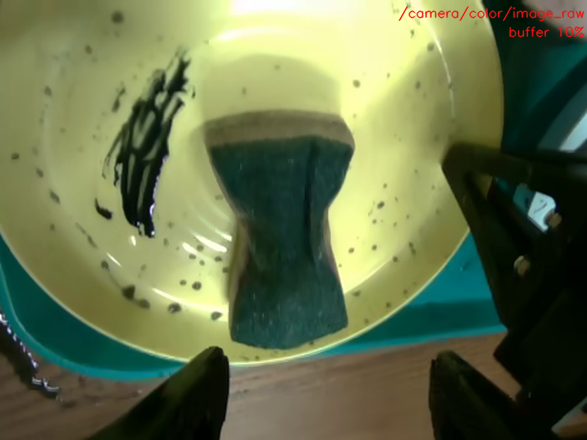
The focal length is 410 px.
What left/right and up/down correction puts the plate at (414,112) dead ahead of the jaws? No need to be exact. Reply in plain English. Correction is 36 mm right and 40 mm up.
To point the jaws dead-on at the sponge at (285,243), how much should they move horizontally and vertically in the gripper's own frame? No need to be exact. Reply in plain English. Shift 16 mm left and 1 mm up.
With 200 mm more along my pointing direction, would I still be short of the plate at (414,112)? no
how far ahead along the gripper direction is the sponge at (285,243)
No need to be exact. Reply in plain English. Something like 60 mm.
